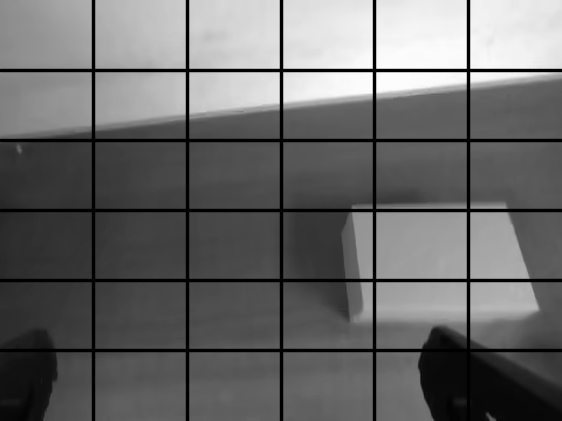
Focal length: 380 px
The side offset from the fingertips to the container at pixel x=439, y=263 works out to twenty-four centimetres to the right.
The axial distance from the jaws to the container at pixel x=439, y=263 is thirty-two centimetres.
